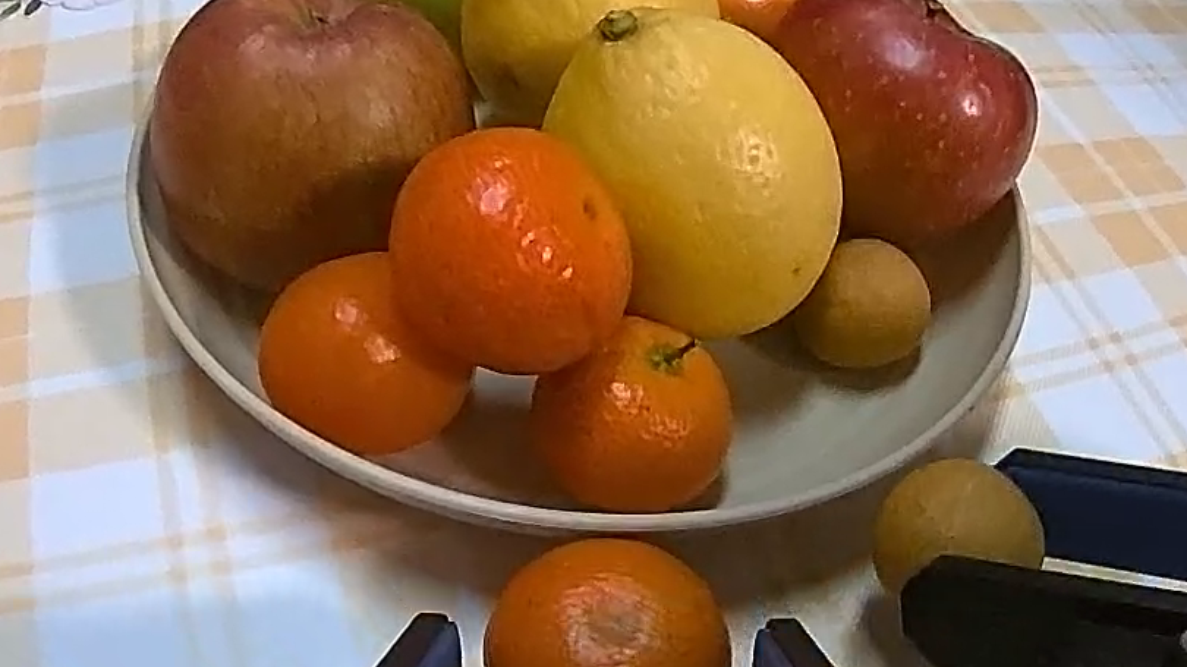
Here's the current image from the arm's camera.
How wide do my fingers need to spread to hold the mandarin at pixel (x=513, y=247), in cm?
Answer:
4 centimetres
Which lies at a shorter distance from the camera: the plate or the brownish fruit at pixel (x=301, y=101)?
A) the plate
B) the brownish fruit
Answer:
B)
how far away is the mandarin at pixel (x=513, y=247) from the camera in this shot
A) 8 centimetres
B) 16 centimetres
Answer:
B)
